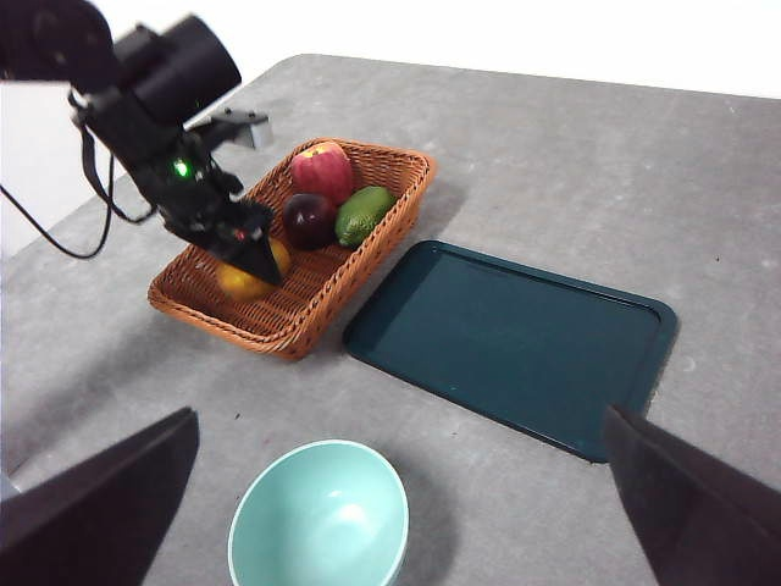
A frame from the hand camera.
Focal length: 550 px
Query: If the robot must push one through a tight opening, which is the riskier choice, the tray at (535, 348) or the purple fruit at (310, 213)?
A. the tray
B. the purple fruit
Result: A
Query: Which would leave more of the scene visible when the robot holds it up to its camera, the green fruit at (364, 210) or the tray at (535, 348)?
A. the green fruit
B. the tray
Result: A
